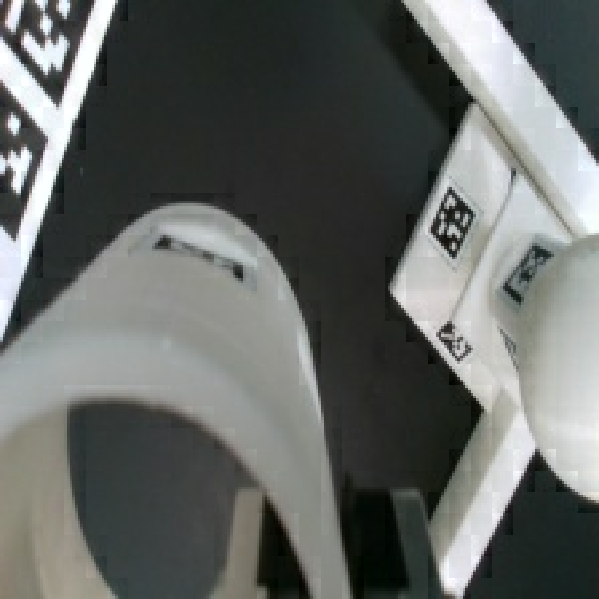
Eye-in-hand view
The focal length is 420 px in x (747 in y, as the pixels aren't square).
> Of the point at (549, 568) and the point at (520, 338), which lies nearer to the camera?
point at (520, 338)
> what is distance between the point at (549, 568) and the point at (351, 62)
(Unit: inches) Just the number.
10.1
> How far apart are the point at (477, 231) and the point at (520, 338) in real space, point to point in inches? Just the number.
3.4
> Report the point-to-point distance between the point at (25, 156) and the point at (343, 113). (Unit: inches) Just the number.
8.3
> Distance of the point at (394, 49) from the lens in inches? Just the number.
10.7
> How far away does the point at (343, 113) sit from the point where this was shot in inches? Just the number.
10.9
